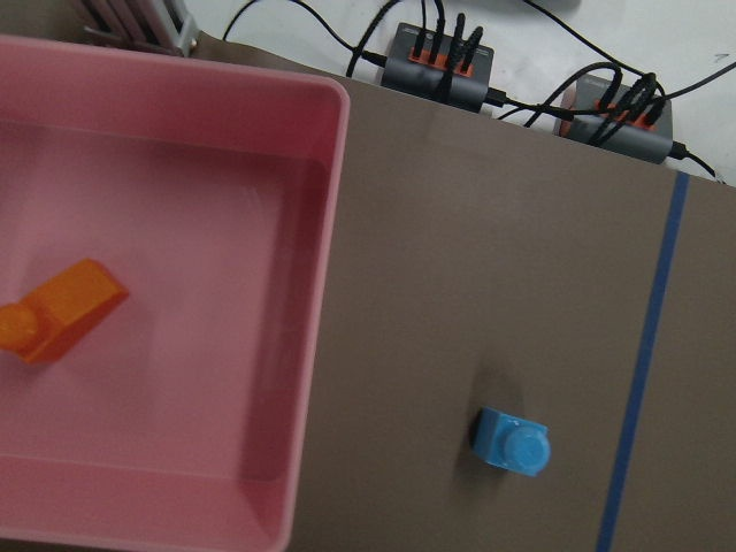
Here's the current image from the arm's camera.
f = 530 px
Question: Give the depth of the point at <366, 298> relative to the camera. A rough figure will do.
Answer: Measured from the camera, the point at <366, 298> is 0.37 m away.

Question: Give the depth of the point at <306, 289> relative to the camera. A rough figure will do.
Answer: Measured from the camera, the point at <306, 289> is 0.36 m away.

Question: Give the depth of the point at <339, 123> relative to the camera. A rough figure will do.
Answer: Measured from the camera, the point at <339, 123> is 0.28 m away.

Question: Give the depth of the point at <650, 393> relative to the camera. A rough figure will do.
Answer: Measured from the camera, the point at <650, 393> is 0.37 m away.

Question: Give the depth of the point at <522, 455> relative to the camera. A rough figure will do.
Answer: Measured from the camera, the point at <522, 455> is 0.30 m away.

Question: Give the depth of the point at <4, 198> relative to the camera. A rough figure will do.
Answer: Measured from the camera, the point at <4, 198> is 0.36 m away.

